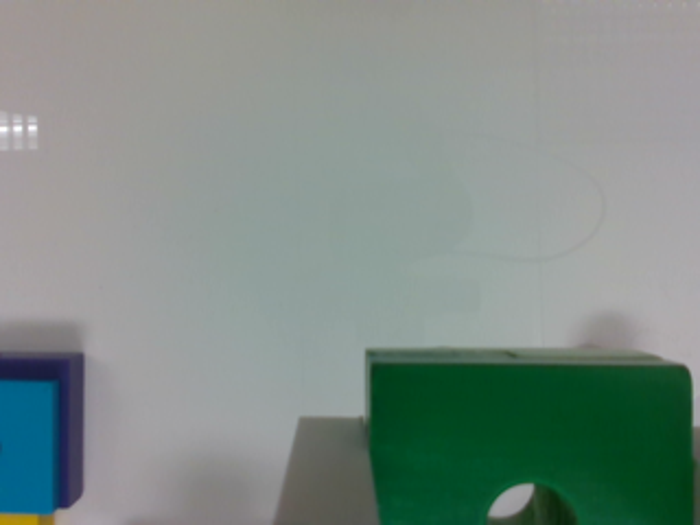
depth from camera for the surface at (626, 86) Approx. 14.2 inches
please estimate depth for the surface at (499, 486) Approx. 4.2 inches
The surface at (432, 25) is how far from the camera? Approx. 14.2 inches
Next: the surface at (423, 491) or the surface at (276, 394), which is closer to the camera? The surface at (423, 491)
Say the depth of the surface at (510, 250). Approx. 14.3 inches
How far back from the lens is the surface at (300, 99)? Approx. 14.2 inches
